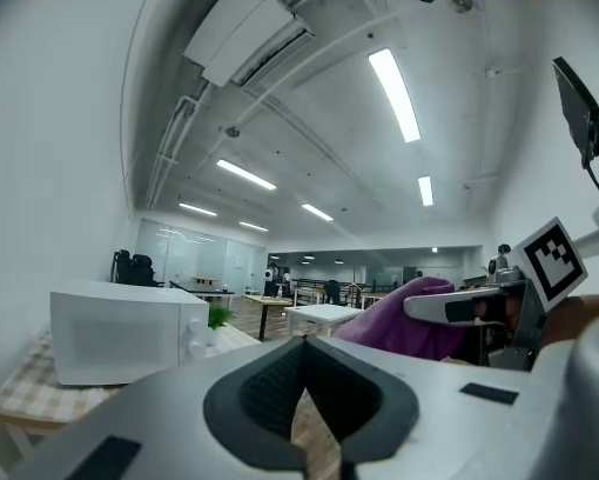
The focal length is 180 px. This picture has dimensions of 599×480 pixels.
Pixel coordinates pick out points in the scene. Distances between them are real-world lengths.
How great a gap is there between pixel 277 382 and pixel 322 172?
418.8 cm

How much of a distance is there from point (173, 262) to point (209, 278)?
1258mm

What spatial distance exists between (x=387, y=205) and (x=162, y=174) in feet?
17.651

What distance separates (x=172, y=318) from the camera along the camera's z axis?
1.361 feet

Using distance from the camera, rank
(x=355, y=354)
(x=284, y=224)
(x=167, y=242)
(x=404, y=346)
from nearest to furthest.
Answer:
(x=355, y=354) → (x=404, y=346) → (x=167, y=242) → (x=284, y=224)

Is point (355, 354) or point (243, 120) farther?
point (243, 120)

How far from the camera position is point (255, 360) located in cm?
7.4

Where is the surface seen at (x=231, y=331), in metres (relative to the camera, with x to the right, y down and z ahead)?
(-0.411, 0.549, 0.954)

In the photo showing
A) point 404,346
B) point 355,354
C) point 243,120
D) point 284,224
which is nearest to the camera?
point 355,354

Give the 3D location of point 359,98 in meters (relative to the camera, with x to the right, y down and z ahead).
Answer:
(0.818, -1.946, 2.009)

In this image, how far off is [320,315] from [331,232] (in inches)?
181.22

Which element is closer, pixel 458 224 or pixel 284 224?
pixel 458 224

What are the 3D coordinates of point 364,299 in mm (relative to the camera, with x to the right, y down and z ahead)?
(1756, 1585, 4434)

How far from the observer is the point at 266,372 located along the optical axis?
0.221ft

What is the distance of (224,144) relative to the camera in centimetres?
332.9

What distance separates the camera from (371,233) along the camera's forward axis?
5358mm

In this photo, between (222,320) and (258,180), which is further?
(258,180)

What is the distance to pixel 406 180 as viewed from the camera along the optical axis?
344.4 cm

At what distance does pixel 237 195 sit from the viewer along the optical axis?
5.771 metres

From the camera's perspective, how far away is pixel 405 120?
1.532 meters

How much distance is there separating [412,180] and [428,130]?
1388mm

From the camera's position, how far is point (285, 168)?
3.981 m

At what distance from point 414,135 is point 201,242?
6.072 metres
